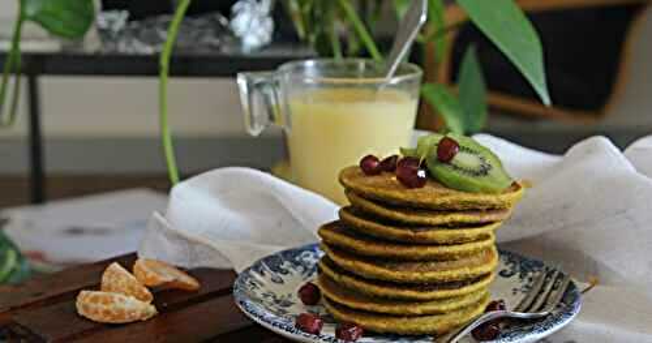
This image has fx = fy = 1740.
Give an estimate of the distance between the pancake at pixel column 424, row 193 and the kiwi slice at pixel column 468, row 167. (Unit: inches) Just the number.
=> 1.4
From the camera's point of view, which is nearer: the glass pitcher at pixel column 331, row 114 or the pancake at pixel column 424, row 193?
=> pancake
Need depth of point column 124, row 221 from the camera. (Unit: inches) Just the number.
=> 58.9
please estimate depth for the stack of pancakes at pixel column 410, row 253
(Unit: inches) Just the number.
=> 34.4
